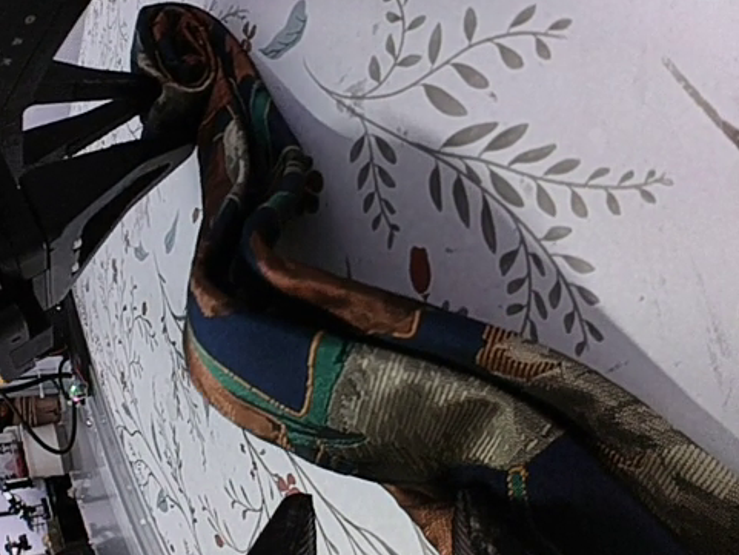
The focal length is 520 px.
### Give the 3D distance separating point [166, 43] and point [200, 73]. I need it in millimeters. Answer in a sentence.
The 3D distance between point [166, 43] and point [200, 73] comes to 22 millimeters.

### Give the 3D distance separating point [197, 498] and point [434, 69]. I need it in millimeters. Answer in a sentence.
The 3D distance between point [197, 498] and point [434, 69] comes to 224 millimeters.

### Give the 3D distance separating point [338, 33] and point [489, 541]. I need it in millimeters. Answer in a sentence.
The 3D distance between point [338, 33] and point [489, 541] comes to 120 millimeters.

### Give me the depth of point [166, 43]. I need it in millimeters. Answer in a sentence.
The distance between the lens and point [166, 43] is 167 millimeters.

### How far away does point [434, 69] sit from the point where this was shot (millimeters)? Answer in a sentence.
The image puts point [434, 69] at a depth of 101 millimeters.

### Point [489, 541] closer than 50 millimeters to the lens? (Y/N)
N

